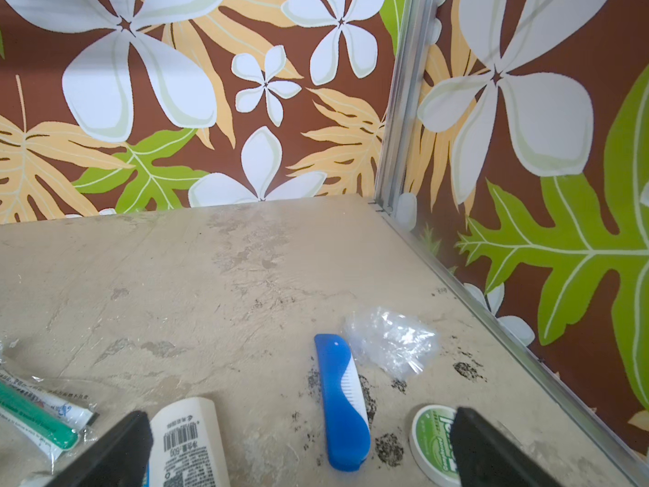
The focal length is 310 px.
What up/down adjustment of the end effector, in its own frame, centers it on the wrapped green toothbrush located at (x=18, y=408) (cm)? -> 8.4cm down.
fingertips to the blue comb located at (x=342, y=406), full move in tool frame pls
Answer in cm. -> 2.9cm to the right, 9.9cm down, 8.5cm forward.
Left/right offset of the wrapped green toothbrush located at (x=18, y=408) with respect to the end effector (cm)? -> 18.1cm to the left.
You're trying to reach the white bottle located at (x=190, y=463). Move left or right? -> Left.
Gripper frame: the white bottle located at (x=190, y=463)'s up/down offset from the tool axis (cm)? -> 8.6cm down.
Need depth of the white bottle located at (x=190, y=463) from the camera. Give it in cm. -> About 17.0cm.
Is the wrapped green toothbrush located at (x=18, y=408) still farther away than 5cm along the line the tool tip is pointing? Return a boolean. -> True
